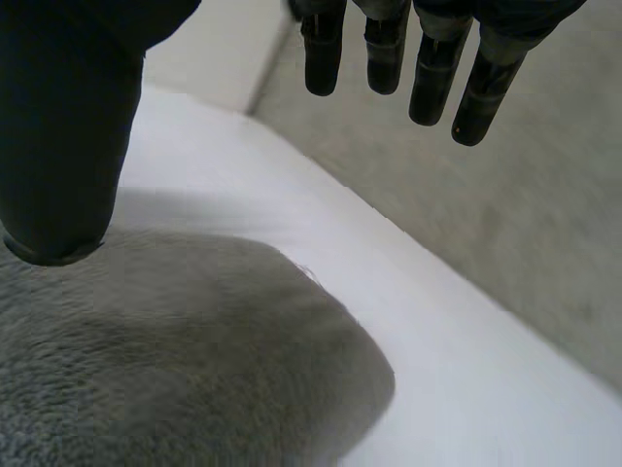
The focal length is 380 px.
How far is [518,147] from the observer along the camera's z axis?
0.592m

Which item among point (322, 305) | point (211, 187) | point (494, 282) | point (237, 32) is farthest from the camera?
point (237, 32)

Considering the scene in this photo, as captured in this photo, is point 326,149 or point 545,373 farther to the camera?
point 326,149

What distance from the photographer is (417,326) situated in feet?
1.353

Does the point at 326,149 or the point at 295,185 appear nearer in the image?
the point at 295,185

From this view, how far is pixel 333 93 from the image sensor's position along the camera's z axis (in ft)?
2.612

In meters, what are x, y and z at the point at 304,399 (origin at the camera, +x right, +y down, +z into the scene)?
(-0.002, 0.112, 0.253)

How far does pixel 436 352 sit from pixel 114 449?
30.6 cm

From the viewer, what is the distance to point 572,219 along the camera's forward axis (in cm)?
55.2

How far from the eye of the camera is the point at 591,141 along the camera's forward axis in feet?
1.758

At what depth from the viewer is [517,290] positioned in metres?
0.601

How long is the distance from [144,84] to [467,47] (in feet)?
1.877

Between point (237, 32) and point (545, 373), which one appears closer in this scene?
point (545, 373)

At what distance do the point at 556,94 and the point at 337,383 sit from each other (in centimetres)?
54.2

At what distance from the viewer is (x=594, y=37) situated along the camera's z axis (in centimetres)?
52.9

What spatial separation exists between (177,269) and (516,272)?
0.528 m

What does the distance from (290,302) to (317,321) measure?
0.095 feet

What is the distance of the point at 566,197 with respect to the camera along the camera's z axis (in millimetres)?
556

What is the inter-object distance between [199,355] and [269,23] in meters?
0.781

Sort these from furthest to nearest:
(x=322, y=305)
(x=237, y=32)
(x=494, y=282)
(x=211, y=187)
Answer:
(x=237, y=32) → (x=494, y=282) → (x=211, y=187) → (x=322, y=305)

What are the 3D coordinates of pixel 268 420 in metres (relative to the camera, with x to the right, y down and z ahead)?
(-0.023, 0.113, 0.226)

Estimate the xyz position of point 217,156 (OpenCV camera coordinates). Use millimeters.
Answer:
(-133, -109, 562)

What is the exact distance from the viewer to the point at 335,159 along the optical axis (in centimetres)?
79.9
